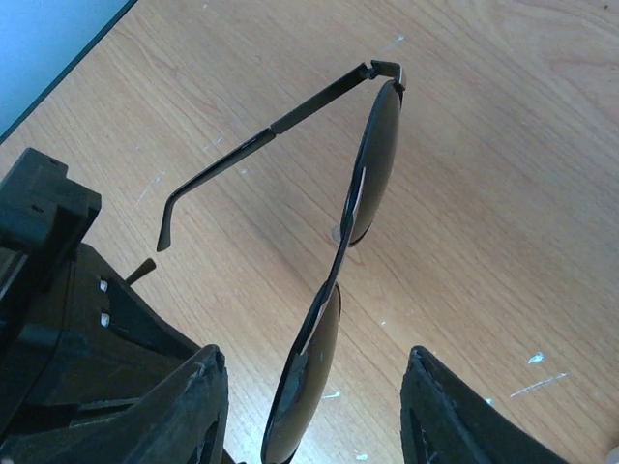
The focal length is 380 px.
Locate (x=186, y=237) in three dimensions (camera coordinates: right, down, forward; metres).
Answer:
(-0.090, 0.005, 0.278)

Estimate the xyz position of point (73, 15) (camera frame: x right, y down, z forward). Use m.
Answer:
(-0.229, -0.207, 0.362)

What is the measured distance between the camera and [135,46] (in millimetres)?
337

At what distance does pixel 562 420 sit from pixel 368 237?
0.14 m

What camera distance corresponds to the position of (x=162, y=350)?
0.517ft

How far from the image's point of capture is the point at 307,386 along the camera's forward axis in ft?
0.40

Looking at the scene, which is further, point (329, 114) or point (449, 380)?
point (329, 114)

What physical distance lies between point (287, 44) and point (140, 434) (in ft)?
0.94

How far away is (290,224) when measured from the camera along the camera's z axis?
0.835 ft

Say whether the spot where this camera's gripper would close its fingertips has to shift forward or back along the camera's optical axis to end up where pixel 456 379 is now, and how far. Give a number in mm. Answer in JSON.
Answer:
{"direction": "back", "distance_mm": 22}

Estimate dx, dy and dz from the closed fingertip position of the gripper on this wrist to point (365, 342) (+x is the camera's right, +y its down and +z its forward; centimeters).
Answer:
(3.2, 3.4, 12.8)

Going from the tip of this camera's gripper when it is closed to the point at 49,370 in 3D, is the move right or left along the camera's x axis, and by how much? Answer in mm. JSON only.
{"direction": "left", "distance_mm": 69}

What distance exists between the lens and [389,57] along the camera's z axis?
25.8cm

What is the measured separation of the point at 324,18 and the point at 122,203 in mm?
213

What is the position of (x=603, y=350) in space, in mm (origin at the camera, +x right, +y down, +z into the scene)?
(148, 60, 188)

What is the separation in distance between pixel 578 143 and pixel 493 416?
209 mm

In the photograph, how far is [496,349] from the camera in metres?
0.20

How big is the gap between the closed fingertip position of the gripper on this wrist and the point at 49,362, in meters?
0.07

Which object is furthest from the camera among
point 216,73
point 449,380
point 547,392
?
point 216,73

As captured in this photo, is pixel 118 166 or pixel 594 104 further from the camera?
pixel 118 166

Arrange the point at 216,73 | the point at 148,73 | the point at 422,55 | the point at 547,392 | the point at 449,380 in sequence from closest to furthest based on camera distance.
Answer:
the point at 449,380 → the point at 547,392 → the point at 422,55 → the point at 216,73 → the point at 148,73

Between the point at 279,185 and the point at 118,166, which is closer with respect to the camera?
the point at 279,185

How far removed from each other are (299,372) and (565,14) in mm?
261

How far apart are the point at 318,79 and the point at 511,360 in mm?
216

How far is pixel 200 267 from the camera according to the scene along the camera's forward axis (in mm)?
269

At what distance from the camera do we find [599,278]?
0.19m

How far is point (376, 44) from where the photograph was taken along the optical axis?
26.3 cm
